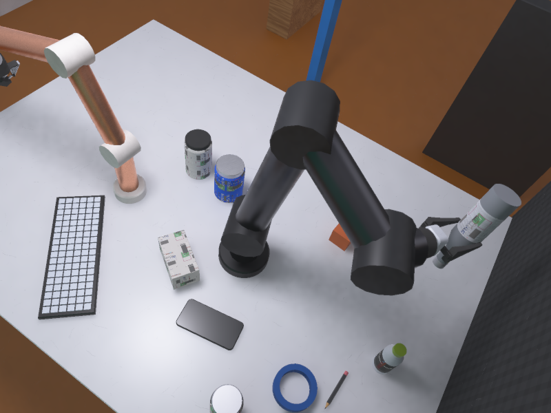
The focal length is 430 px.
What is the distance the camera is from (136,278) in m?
1.146

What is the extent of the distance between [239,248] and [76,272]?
0.431 metres

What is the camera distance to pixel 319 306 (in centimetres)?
116.9

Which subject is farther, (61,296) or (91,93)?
(61,296)

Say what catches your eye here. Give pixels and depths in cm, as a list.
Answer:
- box (179,259): 111.9 cm
- jar (198,154): 124.8 cm
- phone (210,324): 109.5 cm
- keyboard (73,258): 114.0 cm

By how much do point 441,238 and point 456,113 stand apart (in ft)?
5.038

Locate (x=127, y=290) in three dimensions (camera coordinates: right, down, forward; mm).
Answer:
(-384, 219, 1125)

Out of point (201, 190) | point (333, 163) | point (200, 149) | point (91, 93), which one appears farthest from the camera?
point (201, 190)

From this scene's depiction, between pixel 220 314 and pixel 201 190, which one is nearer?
pixel 220 314

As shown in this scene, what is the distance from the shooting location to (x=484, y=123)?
209.3 cm

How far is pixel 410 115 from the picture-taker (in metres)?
2.581

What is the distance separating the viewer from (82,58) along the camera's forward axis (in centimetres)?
95.8

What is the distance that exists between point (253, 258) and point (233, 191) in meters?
0.218

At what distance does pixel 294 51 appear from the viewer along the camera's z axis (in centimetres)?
278.0

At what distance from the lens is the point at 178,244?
3.751 feet

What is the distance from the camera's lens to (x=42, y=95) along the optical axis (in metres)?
1.464

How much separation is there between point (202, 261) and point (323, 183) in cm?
56.4

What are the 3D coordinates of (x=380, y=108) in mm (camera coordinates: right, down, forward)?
(627, -586, 2584)
